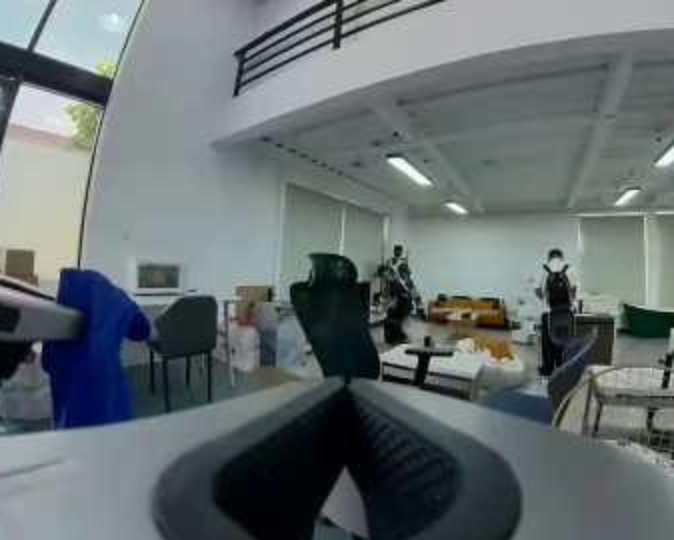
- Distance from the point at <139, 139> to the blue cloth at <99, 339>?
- 3.21 m.
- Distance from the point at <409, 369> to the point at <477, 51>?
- 1.96 m.
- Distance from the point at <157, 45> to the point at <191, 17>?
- 0.60 m.
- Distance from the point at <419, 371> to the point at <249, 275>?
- 2.82 m.
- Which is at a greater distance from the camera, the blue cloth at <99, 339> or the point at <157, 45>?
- The point at <157, 45>.
